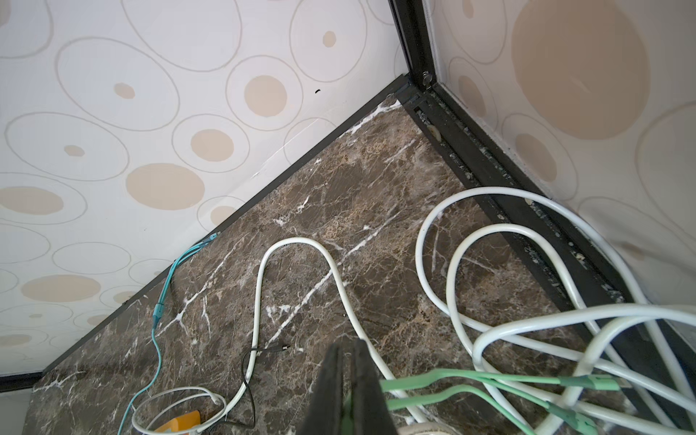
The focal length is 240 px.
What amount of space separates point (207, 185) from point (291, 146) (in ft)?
0.527

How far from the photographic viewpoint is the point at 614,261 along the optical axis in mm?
220

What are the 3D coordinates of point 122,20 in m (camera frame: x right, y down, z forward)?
(-0.219, -0.176, 0.235)

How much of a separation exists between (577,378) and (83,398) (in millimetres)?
823

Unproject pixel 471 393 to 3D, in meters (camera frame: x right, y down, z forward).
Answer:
(0.108, 0.146, 0.212)

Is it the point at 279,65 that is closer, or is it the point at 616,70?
the point at 616,70

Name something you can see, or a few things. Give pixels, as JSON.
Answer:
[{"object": "green cable", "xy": [444, 374]}]

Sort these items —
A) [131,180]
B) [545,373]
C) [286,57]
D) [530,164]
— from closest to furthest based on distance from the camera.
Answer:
1. [545,373]
2. [530,164]
3. [286,57]
4. [131,180]

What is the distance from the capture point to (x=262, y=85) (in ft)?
1.077

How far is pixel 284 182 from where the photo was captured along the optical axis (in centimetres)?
41.2

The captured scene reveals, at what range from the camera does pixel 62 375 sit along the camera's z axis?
57.2 centimetres

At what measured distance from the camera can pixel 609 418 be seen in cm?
16.8

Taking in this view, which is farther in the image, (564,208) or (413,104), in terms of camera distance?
(413,104)

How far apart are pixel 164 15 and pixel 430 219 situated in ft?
1.091

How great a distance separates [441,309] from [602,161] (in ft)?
0.554

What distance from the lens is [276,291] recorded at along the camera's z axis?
35.0 centimetres

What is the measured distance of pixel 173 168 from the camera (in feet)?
1.234

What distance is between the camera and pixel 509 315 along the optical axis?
0.709 feet
